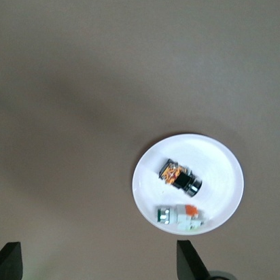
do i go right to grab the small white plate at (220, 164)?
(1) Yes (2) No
1

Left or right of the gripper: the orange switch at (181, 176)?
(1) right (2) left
1

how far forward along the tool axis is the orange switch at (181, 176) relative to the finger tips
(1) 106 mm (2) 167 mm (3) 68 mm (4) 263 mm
4

